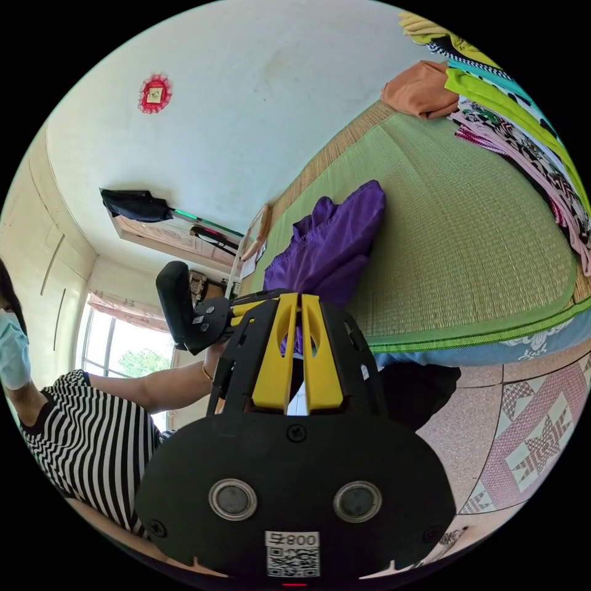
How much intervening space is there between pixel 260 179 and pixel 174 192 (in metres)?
0.89

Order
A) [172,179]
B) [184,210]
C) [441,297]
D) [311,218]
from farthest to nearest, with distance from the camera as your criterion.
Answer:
[184,210], [172,179], [311,218], [441,297]

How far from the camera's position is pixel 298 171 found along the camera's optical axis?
105.2cm

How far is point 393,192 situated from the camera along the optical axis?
0.37 metres

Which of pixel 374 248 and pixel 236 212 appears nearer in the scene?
pixel 374 248

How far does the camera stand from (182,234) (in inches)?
72.37

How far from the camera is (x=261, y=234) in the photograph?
122.5cm

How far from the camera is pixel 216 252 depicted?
2321 millimetres

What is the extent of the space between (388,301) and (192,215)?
2.01 m

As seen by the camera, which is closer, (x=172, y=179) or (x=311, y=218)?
(x=311, y=218)

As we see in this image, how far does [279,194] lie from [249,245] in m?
0.51

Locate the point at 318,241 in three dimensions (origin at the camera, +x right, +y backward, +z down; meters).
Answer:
(0.071, -0.603, -0.220)

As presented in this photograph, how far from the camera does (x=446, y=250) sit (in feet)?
0.79

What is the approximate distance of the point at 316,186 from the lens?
0.79 meters

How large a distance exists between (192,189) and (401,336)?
1811 millimetres

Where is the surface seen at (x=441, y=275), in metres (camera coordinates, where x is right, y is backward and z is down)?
(0.252, -0.244, -0.047)

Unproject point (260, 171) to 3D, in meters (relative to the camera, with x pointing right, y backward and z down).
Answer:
(-0.292, -1.062, -0.974)

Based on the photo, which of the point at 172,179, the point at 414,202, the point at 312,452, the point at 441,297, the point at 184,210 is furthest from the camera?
the point at 184,210

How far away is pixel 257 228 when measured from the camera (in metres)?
1.33

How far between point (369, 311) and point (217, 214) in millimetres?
1771

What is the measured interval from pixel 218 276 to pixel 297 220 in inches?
100.86

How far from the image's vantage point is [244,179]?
1133mm

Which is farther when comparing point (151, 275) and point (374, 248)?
point (151, 275)
